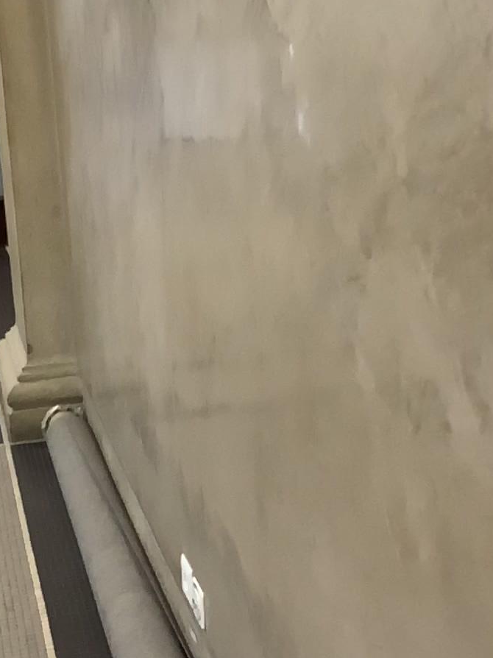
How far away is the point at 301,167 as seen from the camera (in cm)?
149

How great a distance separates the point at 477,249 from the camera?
1.03 metres

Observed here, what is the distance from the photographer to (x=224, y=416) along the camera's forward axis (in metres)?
2.04

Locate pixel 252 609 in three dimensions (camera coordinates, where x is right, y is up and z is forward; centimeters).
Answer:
(1, -47, 199)

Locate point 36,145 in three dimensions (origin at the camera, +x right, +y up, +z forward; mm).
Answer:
(-751, 657, 4187)

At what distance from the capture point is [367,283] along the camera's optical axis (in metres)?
1.31

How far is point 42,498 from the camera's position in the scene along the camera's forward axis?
12.2 feet

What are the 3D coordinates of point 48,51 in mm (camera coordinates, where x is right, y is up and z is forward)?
(-629, 878, 3694)

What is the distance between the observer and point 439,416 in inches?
45.5

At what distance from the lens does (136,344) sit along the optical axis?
110 inches

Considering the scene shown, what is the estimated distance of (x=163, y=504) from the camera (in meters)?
2.69

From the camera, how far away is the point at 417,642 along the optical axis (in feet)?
4.18

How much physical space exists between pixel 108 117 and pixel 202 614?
1237 millimetres
